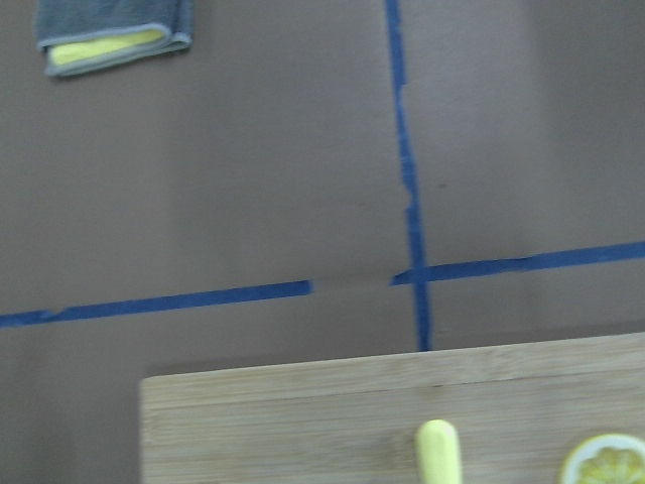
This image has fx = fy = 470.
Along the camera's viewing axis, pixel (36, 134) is 364mm out.
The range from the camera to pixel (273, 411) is 296mm.
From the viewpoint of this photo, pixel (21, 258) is 353mm away.
